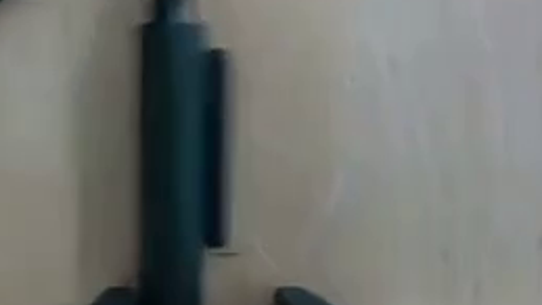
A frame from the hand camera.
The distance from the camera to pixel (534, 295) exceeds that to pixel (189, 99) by 2 cm.
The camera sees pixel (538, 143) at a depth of 10 cm.
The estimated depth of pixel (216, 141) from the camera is 8 cm.
